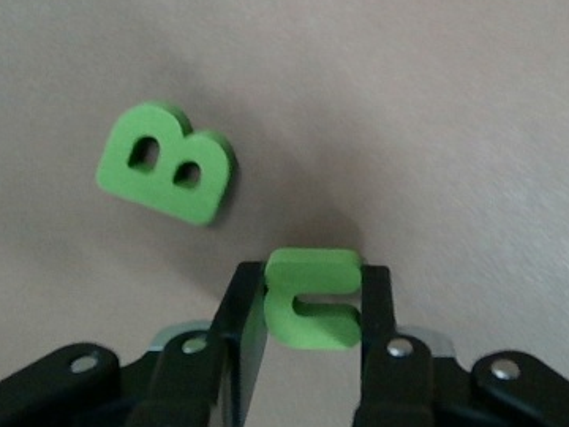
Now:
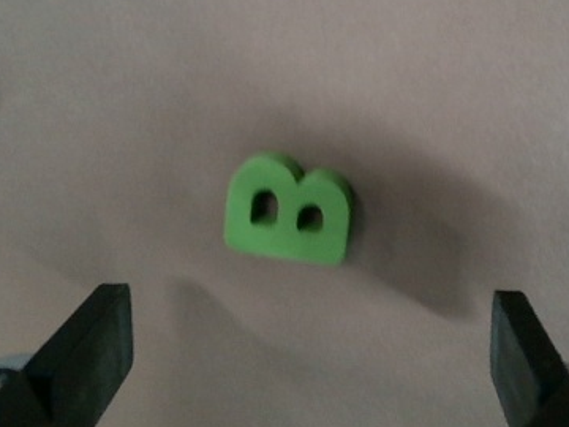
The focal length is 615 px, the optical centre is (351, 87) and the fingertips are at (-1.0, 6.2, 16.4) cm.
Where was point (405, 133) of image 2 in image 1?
[300, 114]
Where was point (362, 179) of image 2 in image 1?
[248, 149]
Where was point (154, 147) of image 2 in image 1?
[45, 69]
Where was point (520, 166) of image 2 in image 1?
[398, 172]
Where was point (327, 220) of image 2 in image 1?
[205, 179]
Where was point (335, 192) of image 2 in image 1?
[219, 153]
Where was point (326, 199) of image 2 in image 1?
[208, 159]
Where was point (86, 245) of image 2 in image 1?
out of view
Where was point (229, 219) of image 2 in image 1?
[106, 157]
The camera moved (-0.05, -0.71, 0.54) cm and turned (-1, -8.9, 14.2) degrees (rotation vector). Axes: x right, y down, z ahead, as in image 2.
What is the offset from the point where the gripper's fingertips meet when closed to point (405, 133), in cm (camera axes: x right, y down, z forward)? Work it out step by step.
Match in image 1: (300, 114)
Lens distortion: small
Corrected for the turn = (300, 114) rotated by (1, 8.9, -14.2) degrees = (402, 103)
Disparity in y = 103 − 133 = -30 px
Pixels from centre = 103 − 87 = 16 px
Depth = (focal length × move down − pixels from centre × move ahead) ÷ disparity = (615 × (-0.71) − 16 × 0.54) ÷ (-30) = (-436.65 − 8.64) ÷ (-30) = -445.29 ÷ (-30) = 14.8 cm
Right of the camera = (x − centre x) × depth ÷ focal length = (405 − 351) × 14.8 ÷ 615 = 1.3 cm
Down from the camera = (y − centre y) × depth ÷ focal length = (133 − 87) × 14.8 ÷ 615 = 1.1 cm
Offset = (right, down, depth) − fingertips = (1.3, 1.1, 14.8) − (-1.0, 6.2, 16.4) = (2.3, -5.1, -1.6) cm
Between the fingers? no
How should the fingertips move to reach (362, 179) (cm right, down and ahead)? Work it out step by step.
Match in image 1: (248, 149)
Lens distortion: small
Corrected for the turn = (248, 149) rotated by (1, 8.9, -14.2) degrees = (360, 149)
Disparity in y = 149 − 179 = -30 px
Pixels from centre = 149 − 87 = 62 px
Depth = (focal length × move down − pixels from centre × move ahead) ÷ disparity = (615 × (-0.71) − 62 × 0.54) ÷ (-30) = (-436.65 − 33.48) ÷ (-30) = -470.13 ÷ (-30) = 15.7 cm
Right of the camera = (x − centre x) × depth ÷ focal length = (362 − 351) × 15.7 ÷ 615 = 0.3 cm
Down from the camera = (y − centre y) × depth ÷ focal length = (179 − 87) × 15.7 ÷ 615 = 2.3 cm
Offset = (right, down, depth) − fingertips = (0.3, 2.3, 15.7) − (-1.0, 6.2, 16.4) = (1.3, -3.9, -0.7) cm
Between the fingers? no
